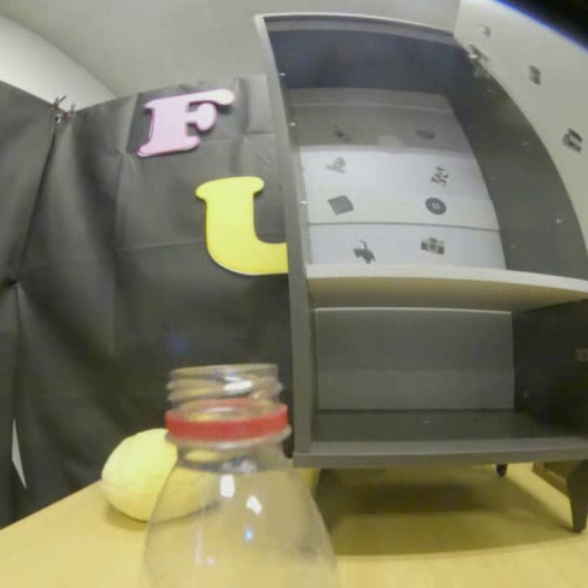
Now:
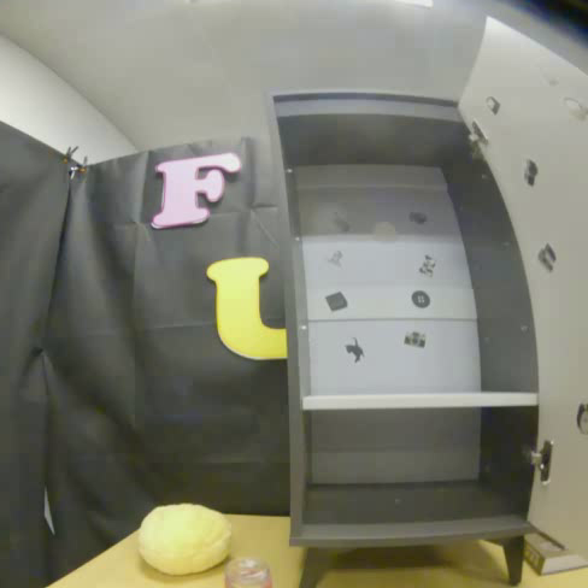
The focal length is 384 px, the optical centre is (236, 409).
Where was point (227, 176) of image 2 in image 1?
[219, 108]
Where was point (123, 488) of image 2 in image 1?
[100, 427]
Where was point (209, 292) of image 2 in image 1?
[198, 210]
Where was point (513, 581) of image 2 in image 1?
[577, 527]
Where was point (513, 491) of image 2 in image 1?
[569, 408]
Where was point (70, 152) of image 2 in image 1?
[57, 101]
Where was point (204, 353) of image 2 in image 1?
[192, 272]
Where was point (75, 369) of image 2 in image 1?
[51, 300]
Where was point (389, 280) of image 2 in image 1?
[399, 187]
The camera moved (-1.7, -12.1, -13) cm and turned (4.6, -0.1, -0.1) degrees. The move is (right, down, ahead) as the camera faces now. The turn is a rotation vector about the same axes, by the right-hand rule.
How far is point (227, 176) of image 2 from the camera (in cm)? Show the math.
In image 1: (219, 108)
Lens distortion: too large to triangulate
Depth by eye ≈ 103.9 cm
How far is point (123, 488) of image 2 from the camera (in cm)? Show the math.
In image 1: (100, 427)
Lens distortion: too large to triangulate
Depth by eye ≈ 107.0 cm
